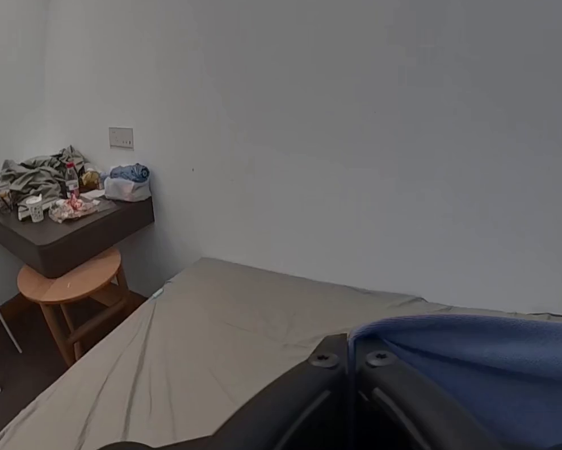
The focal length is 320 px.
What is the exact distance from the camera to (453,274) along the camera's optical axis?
1.064m

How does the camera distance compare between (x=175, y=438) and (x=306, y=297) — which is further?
(x=306, y=297)

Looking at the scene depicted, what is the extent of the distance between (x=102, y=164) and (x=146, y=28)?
726 mm

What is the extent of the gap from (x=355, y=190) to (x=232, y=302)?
0.596 meters

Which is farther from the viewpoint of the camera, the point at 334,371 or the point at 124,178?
the point at 124,178

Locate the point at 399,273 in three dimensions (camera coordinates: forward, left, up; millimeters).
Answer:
(1145, -438, -188)

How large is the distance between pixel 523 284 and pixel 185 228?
4.711 feet

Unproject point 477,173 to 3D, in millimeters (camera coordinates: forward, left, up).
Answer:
(903, -631, 160)

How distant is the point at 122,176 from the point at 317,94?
0.926 metres

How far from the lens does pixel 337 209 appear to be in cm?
114.1

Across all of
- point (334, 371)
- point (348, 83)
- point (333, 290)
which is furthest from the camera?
point (333, 290)

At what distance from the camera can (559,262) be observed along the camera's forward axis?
0.880 meters

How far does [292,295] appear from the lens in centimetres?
120.1

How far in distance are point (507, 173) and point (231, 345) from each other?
40.91 inches

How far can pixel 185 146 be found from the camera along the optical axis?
1292 mm

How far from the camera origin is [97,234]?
1.190m

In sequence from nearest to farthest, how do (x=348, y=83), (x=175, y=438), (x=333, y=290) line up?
(x=175, y=438) → (x=348, y=83) → (x=333, y=290)

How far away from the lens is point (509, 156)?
0.840 meters

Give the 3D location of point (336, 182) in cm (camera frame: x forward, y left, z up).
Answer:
(110.3, -19.3, 14.9)

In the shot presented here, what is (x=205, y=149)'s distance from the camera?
1259 mm

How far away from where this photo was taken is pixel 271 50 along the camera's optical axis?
3.321 ft

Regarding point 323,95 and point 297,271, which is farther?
point 297,271

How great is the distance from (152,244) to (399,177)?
1.232 meters
